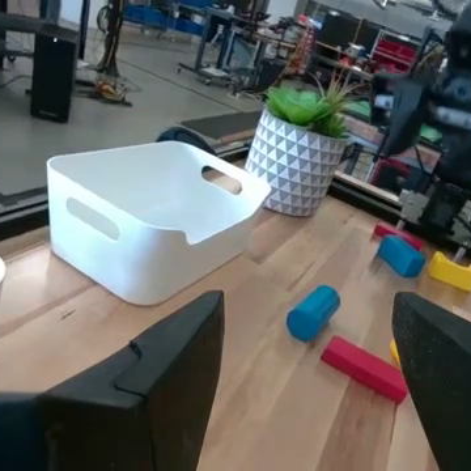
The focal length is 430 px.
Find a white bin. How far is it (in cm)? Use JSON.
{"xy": [115, 234], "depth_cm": 34.4}
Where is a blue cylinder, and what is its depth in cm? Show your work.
Position in the image: (310, 314)
Edge pixels: (302, 301), (325, 324)
Size in pixels = √((325 - 302)² + (324 - 301)²) = 33 px
Real size ≈ 2.9 cm
Distance = focal length · real size / size in pixels = 430 · 2.9 / 33 = 37.8 cm
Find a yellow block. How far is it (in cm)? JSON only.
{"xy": [448, 272], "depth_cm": 58.8}
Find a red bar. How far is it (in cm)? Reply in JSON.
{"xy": [346, 357], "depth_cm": 36.1}
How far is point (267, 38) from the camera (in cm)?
423.6
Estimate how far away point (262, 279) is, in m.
0.452
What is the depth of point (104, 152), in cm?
39.5
